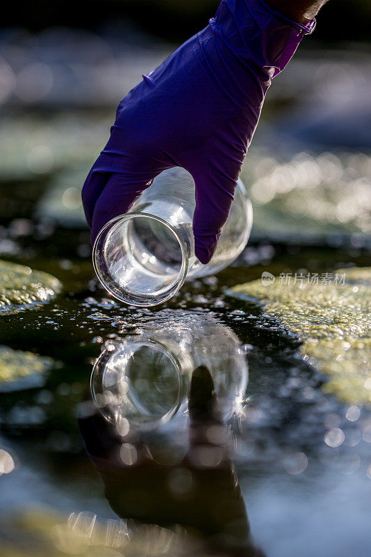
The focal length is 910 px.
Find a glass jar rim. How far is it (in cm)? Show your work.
Pixel: (166, 289)
Endpoints: (104, 225), (174, 294)
Apparent size = √((174 − 104)² + (294 − 225)²) = 98 px
True size ≈ 5.7 cm
Depth = focal length × true size / apparent size = 910 × 5.7 / 98 = 52.9 cm
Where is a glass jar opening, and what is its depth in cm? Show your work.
Pixel: (140, 259)
Endpoints: (102, 228), (178, 289)
Apparent size = √((178 − 102)² + (289 − 228)²) = 97 px
True size ≈ 5.9 cm
Depth = focal length × true size / apparent size = 910 × 5.9 / 97 = 55.4 cm
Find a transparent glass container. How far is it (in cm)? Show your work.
Pixel: (163, 241)
Endpoints: (98, 277), (247, 196)
Apparent size = √((247 − 98)² + (277 − 196)²) = 170 px
True size ≈ 10.3 cm
Depth = focal length × true size / apparent size = 910 × 10.3 / 170 = 55.1 cm
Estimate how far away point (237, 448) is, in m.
0.444
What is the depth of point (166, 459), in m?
0.436
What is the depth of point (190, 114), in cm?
52.6
